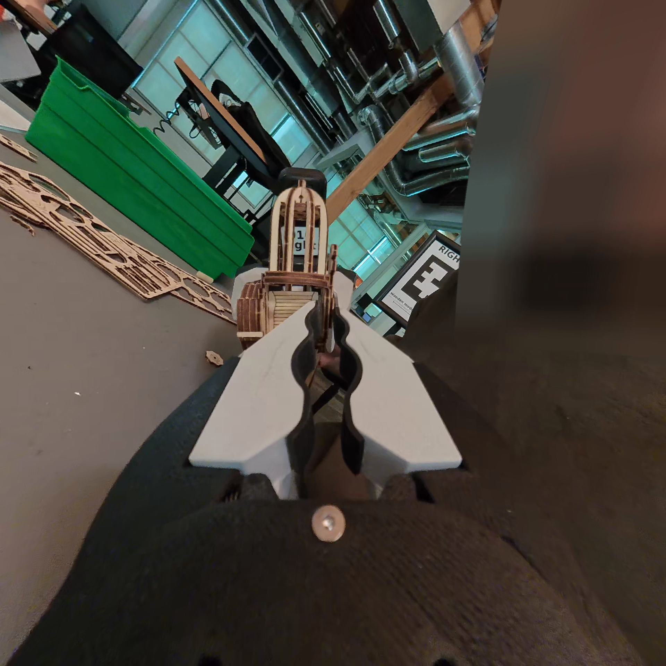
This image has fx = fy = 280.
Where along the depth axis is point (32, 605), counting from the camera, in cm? Approx. 8.9 cm
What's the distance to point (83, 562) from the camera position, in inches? Approx. 2.0 in
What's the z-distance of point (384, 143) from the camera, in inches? Approx. 104.5 in
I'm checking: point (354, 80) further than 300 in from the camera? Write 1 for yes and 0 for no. 0
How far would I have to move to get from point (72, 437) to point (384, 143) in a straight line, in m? Approx. 3.190 m
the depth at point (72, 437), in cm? Approx. 13.5 cm
